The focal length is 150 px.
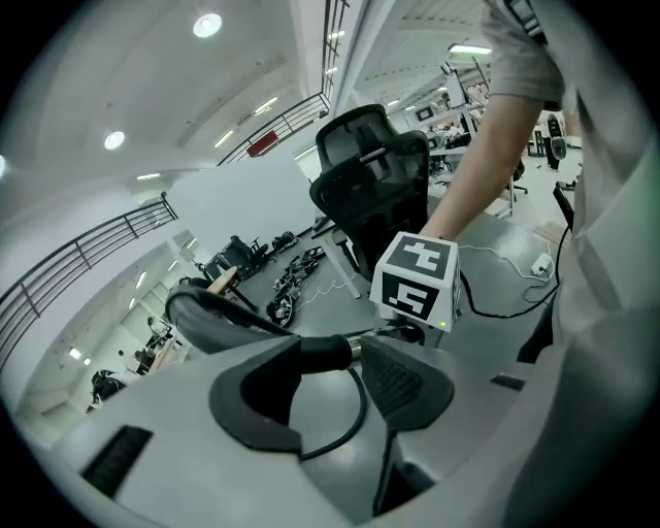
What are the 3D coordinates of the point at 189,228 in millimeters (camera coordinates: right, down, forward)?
(-4426, -1011, 3877)

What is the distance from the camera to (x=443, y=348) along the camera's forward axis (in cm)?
75.3

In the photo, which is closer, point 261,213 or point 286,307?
point 286,307

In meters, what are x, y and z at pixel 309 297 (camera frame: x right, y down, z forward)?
(-0.256, 0.463, 1.918)

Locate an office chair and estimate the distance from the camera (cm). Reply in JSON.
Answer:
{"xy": [370, 186], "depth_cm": 56.5}

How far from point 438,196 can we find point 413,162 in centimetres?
245.2

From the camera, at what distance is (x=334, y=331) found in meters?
1.321

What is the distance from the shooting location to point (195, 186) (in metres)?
3.391

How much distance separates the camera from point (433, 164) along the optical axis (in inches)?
80.47

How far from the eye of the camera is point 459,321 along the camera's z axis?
0.807 metres

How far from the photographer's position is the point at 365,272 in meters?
0.841

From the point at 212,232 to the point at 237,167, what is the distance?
2.039 m

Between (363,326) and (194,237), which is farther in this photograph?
(194,237)

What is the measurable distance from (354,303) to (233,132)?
8.856 m

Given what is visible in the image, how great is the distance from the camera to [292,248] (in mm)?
4021

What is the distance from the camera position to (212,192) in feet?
11.689

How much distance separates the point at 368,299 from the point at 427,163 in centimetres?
116.8

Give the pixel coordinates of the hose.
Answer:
(221, 320)

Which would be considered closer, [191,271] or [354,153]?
[354,153]
